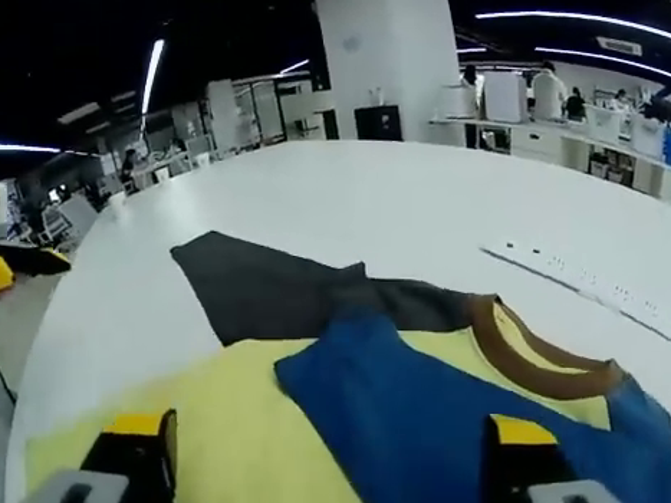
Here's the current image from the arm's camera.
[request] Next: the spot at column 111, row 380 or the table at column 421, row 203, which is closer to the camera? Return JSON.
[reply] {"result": "spot at column 111, row 380"}
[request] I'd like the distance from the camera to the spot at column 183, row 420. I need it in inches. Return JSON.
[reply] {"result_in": 6.4}
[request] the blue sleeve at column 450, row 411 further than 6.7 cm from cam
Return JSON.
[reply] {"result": true}
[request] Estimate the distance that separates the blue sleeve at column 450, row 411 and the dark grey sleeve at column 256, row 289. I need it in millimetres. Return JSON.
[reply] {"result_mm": 223}
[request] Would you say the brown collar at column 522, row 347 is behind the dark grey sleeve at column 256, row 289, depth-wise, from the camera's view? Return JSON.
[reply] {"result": false}
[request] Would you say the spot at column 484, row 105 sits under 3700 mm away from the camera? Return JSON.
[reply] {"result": true}
